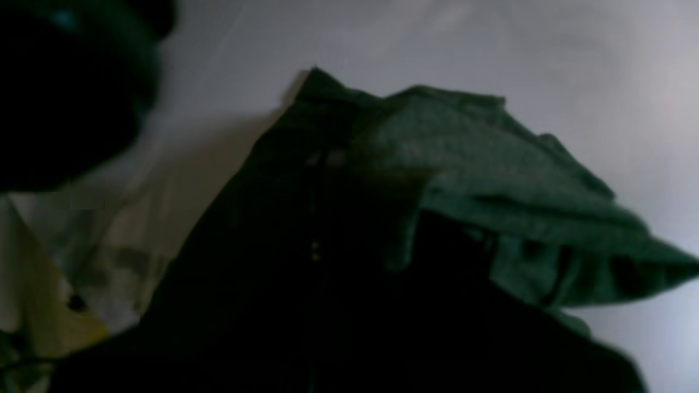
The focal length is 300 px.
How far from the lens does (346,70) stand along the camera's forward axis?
0.220m

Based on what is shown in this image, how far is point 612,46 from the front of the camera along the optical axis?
0.582ft

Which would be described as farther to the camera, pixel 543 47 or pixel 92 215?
pixel 92 215

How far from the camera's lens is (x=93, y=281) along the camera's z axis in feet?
0.835

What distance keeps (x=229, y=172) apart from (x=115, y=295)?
14.2 cm

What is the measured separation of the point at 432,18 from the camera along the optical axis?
208 mm

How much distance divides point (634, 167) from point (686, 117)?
0.128 ft

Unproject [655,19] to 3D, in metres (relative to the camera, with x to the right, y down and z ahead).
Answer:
(0.181, -0.105, 0.173)

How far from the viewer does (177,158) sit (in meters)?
0.248

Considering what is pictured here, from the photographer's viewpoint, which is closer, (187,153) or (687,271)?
(687,271)

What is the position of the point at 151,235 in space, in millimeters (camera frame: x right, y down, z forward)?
(-163, 32, 245)

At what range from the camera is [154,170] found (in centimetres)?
25.2

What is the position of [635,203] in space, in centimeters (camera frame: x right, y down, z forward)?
(15.9, 0.4, 16.4)

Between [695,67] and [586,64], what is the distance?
55 mm

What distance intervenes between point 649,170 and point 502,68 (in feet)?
0.330

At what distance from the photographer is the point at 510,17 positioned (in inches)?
7.67

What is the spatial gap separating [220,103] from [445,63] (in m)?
0.176

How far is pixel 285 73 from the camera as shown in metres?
0.233

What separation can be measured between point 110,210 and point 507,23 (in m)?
0.343

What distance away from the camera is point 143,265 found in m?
0.243
